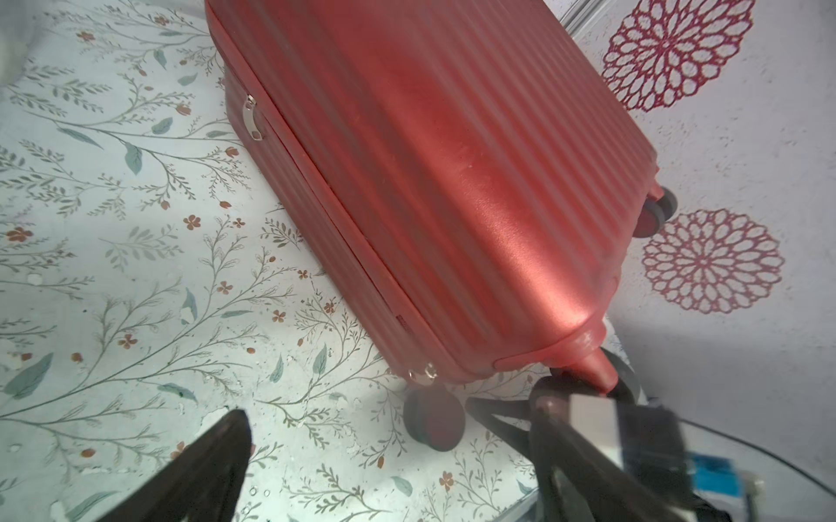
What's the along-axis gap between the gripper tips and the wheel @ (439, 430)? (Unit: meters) Estimated 0.154 m.
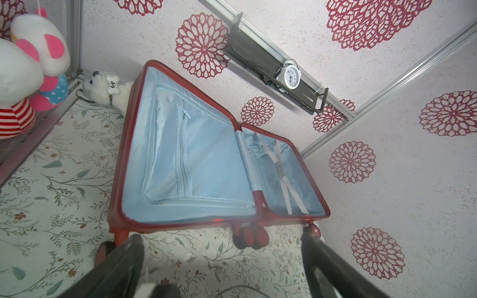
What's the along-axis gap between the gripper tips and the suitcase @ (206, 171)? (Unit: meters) Estimated 0.322 m.
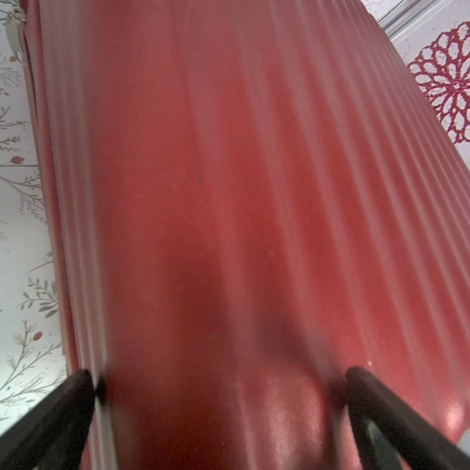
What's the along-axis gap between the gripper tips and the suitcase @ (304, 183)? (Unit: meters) Estimated 0.051 m.
